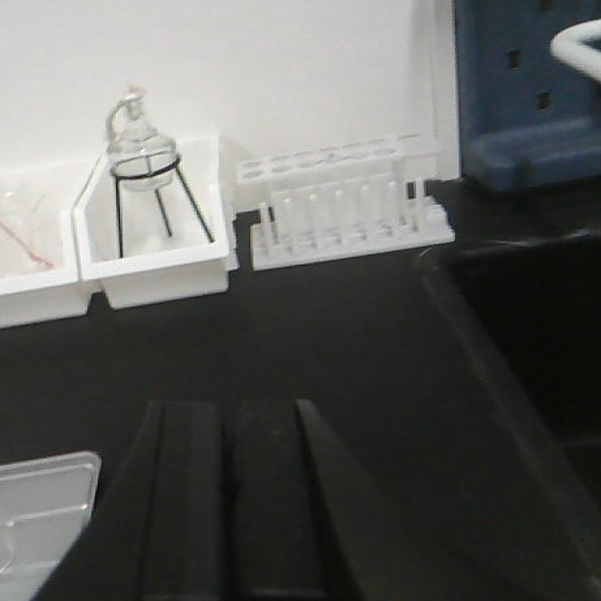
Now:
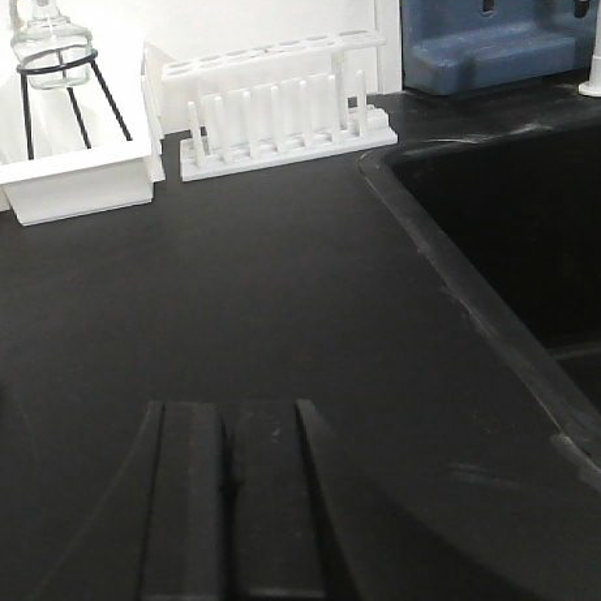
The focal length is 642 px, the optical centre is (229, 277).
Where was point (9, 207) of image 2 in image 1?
[101, 290]
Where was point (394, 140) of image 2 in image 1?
[451, 237]
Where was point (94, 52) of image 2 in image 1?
[178, 157]
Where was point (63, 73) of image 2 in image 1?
[151, 179]
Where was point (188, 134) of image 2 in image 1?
[258, 219]
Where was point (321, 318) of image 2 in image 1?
[382, 430]
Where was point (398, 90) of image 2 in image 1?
[456, 177]
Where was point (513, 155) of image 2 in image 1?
[563, 257]
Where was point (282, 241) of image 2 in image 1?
[346, 344]
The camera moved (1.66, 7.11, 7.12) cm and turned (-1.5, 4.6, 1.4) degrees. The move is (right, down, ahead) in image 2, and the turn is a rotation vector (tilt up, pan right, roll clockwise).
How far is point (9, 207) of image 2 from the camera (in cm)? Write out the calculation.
Same point in image 1: (101, 290)
Lens distortion: small
With the camera's turn undone = (101, 290) rotated by (1.5, -4.6, -1.4) degrees = (47, 277)
Parallax in y = 277 − 207 = 70 px
Pixels from centre = 277 − 277 = 0 px
Depth = (focal length × move down − pixels from centre × move ahead) ÷ parallax = (642 × 7.11 − 0 × 7.12) ÷ 70 = (4564.62 − 0) ÷ 70 = 4564.62 ÷ 70 = 65.2 cm
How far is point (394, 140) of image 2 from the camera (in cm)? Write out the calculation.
Same point in image 1: (451, 237)
Lens distortion: small
With the camera's turn undone = (451, 237) rotated by (1.5, -4.6, -1.4) degrees = (394, 217)
Parallax in y = 217 − 140 = 77 px
Pixels from centre = 217 − 277 = -60 px
Depth = (focal length × move down − pixels from centre × move ahead) ÷ parallax = (642 × 7.11 − (-60) × 7.12) ÷ 77 = (4564.62 − (-427.2)) ÷ 77 = 4991.82 ÷ 77 = 64.8 cm
